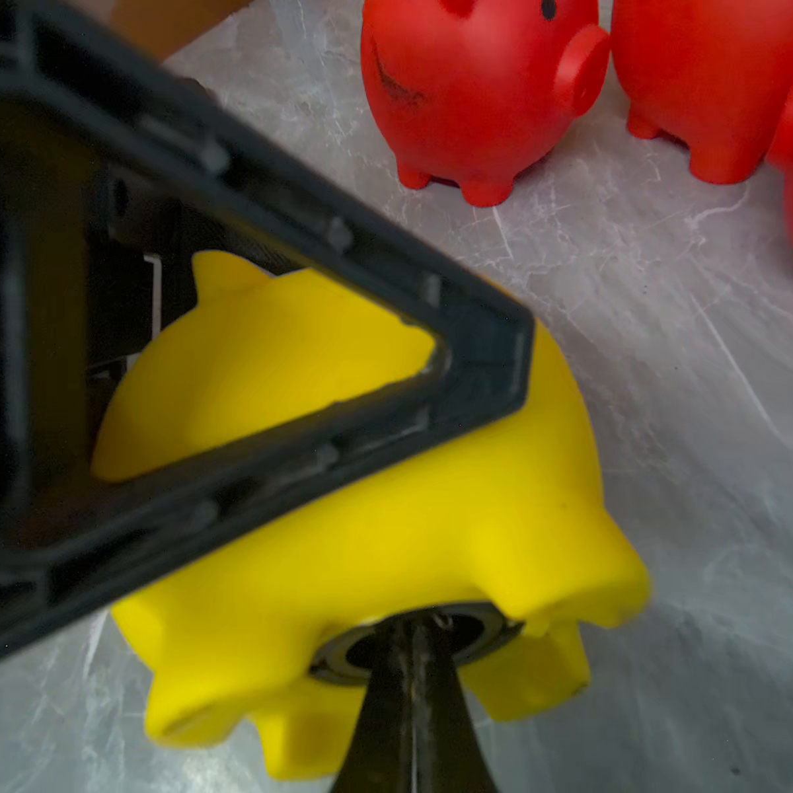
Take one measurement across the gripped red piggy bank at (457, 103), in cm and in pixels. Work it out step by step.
True size ≈ 10.1 cm
Endpoints: (369, 103), (593, 103)
Size in the image = 593 - 369 = 224 px
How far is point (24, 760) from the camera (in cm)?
14.9
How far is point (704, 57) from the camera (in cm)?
17.8
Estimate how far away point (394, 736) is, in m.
0.064
